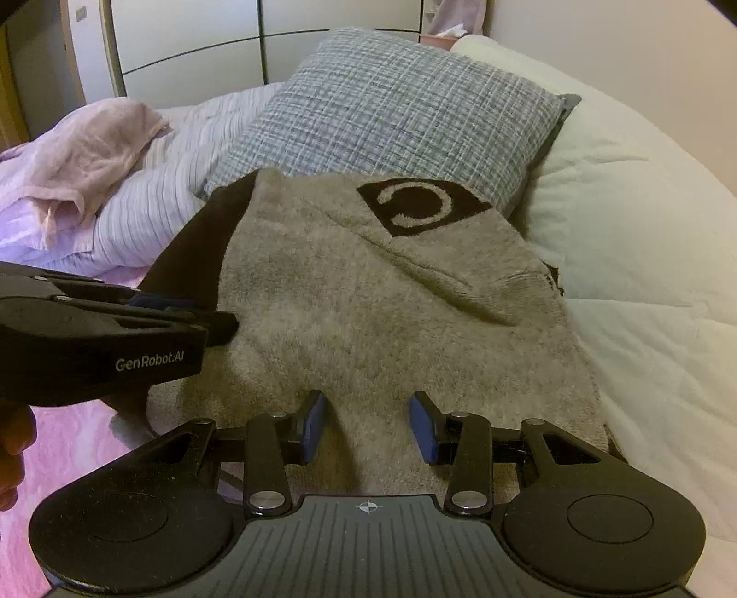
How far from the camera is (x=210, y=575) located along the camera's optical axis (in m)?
0.035

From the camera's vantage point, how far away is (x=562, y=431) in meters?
0.077

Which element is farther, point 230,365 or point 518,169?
point 518,169

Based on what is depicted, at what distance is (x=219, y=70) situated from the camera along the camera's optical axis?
1.382 metres

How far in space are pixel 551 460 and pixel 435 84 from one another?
408 millimetres

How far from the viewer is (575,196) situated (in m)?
0.313

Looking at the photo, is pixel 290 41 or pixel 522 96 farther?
pixel 290 41

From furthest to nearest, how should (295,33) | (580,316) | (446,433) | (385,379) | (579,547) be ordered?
(295,33) → (580,316) → (385,379) → (446,433) → (579,547)

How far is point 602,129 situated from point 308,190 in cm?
37.3

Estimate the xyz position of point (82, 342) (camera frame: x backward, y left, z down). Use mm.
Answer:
(-65, 71, 8)

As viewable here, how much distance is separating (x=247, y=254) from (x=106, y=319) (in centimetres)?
9.8

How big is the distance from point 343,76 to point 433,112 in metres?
0.132

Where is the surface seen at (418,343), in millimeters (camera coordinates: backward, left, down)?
(-156, -27, 16)

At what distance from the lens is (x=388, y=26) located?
130.1 cm

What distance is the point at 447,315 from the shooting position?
16.6cm

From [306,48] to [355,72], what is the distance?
4.946 ft

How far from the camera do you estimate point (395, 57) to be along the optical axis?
0.348 meters

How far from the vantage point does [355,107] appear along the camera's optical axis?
34.7cm

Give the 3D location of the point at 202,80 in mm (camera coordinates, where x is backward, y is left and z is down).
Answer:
(-1405, 869, -1273)

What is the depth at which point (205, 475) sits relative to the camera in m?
0.064

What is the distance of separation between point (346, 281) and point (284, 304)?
32 millimetres

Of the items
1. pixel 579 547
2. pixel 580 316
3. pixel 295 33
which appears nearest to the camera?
pixel 579 547

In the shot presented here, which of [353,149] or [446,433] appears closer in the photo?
[446,433]
